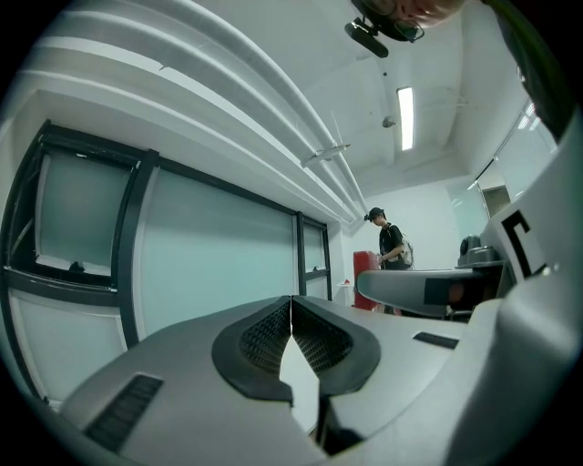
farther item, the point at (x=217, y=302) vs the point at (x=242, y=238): the point at (x=242, y=238)
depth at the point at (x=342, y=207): 2.41 metres
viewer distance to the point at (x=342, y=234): 2.53 metres
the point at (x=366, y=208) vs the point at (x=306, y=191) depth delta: 0.82 metres
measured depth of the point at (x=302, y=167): 1.22 metres
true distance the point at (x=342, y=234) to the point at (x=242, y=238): 1.94 metres
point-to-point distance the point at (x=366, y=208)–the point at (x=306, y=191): 1.53 metres
